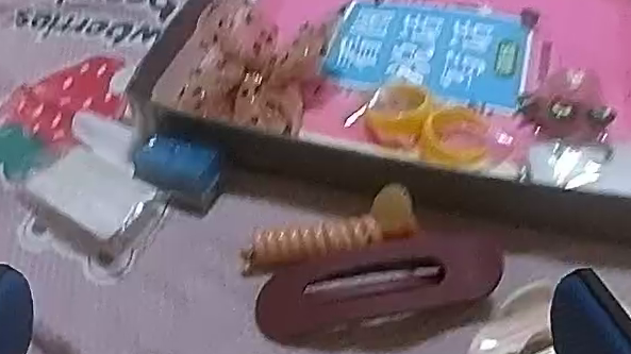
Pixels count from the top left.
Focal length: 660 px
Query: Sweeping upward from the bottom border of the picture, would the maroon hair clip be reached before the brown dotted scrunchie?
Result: yes
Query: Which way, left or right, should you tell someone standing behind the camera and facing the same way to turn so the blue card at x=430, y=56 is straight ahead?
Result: right
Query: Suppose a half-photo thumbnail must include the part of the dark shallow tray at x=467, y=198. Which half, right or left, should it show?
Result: right
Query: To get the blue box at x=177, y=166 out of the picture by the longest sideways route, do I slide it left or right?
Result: right
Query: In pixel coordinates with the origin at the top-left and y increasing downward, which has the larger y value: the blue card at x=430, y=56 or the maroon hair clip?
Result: the maroon hair clip
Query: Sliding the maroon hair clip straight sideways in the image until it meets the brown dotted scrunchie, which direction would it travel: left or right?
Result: left
